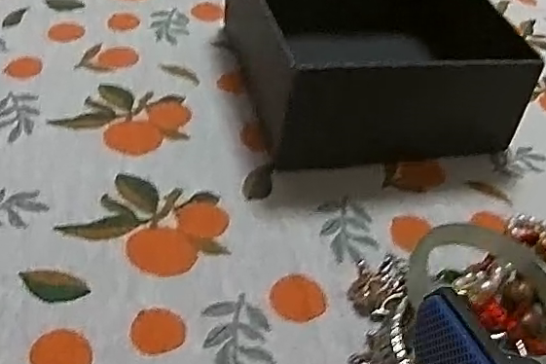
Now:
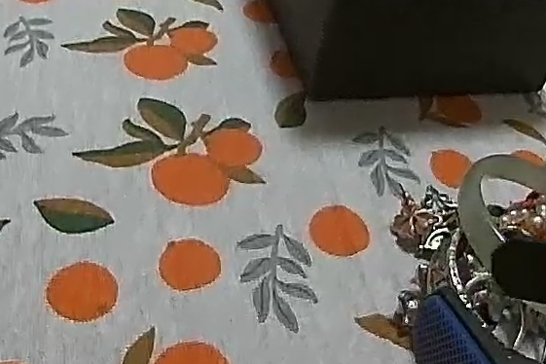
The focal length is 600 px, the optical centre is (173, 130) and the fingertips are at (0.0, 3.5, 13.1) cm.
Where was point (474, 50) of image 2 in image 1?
[436, 117]
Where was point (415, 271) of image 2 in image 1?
[366, 336]
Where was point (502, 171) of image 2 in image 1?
[457, 237]
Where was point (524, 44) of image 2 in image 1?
[485, 108]
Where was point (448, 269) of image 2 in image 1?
[392, 336]
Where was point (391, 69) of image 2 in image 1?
[355, 140]
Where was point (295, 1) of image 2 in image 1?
[264, 76]
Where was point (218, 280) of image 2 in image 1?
[183, 345]
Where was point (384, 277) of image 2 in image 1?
[339, 341]
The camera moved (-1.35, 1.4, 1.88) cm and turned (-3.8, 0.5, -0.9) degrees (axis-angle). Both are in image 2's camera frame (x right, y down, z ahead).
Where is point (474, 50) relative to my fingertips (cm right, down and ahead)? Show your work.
Same point in image 1: (436, 117)
Lens distortion: too large to triangulate
Depth by eye ≈ 23.0 cm
Right of the camera ≈ 12.8 cm
Down from the camera ≈ -3.4 cm
From the fingertips = (right, down, depth) − fingertips = (12.8, -3.4, 23.0) − (0.0, 3.5, 13.1) = (12.8, -6.9, 9.9) cm
If I closed now, would that point be between the fingertips? no
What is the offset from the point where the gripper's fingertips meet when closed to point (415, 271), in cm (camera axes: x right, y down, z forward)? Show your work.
Same point in image 1: (366, 336)
Lens distortion: large, but it mostly cancels out here
Without the rotation = (366, 336) rotated by (3.8, -0.5, 0.9) degrees = (354, 295)
Parallax in x = 354 − 415 = -61 px
Pixels from centre = 354 − 173 = 181 px
Depth = (focal length × move right − pixels from centre × move ahead) ÷ parallax = (600 × (-1.35) − 181 × 1.88) ÷ (-61) = (-810 − 340.28) ÷ (-61) = -1150.28 ÷ (-61) = 18.9 cm
Right of the camera ≈ 8.2 cm
Down from the camera ≈ 4.8 cm
From the fingertips = (right, down, depth) − fingertips = (8.2, 4.8, 18.9) − (0.0, 3.5, 13.1) = (8.2, 1.3, 5.8) cm
If I closed now, would that point be between the fingertips? no
